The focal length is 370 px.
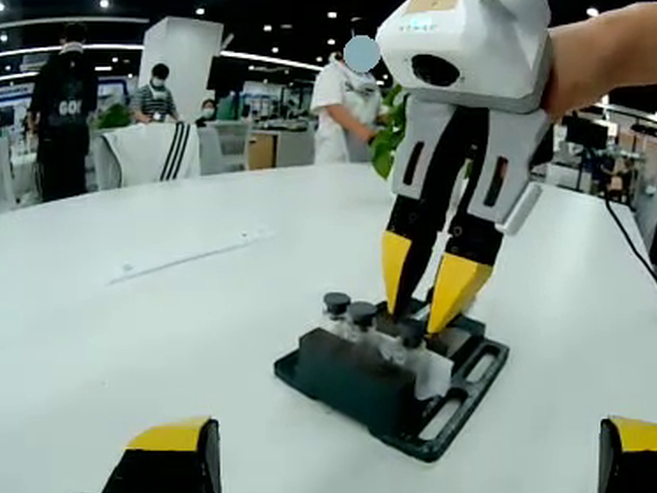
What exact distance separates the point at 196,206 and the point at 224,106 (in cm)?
317.2

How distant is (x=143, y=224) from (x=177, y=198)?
238 millimetres

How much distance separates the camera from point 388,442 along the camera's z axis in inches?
8.23

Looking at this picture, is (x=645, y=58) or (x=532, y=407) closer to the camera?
(x=645, y=58)

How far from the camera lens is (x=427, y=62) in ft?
0.495

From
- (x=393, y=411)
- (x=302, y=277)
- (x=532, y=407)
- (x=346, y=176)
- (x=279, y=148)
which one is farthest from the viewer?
(x=279, y=148)

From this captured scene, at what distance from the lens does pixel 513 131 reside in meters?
0.169

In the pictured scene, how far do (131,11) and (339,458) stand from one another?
558.8 centimetres

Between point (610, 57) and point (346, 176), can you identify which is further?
point (346, 176)

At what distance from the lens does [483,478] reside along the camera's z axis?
7.19 inches

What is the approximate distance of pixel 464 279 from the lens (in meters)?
0.189

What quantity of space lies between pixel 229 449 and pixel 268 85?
236.92 inches

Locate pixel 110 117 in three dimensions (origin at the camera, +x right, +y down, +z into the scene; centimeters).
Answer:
(-183.3, -105.5, 255.1)

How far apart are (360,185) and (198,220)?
0.541 meters

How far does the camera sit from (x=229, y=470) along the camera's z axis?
188mm

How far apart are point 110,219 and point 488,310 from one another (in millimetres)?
729

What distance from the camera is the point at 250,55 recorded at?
527.3 centimetres

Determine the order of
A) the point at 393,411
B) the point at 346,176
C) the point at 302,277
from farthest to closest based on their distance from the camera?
the point at 346,176 → the point at 302,277 → the point at 393,411

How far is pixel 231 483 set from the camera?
0.589ft

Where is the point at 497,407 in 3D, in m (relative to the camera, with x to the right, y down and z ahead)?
(0.128, 0.126, 0.248)

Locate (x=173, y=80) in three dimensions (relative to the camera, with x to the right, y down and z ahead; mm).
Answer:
(-2097, -2141, 4228)

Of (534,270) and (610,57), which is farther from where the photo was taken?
(534,270)

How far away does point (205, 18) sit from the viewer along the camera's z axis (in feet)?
14.249
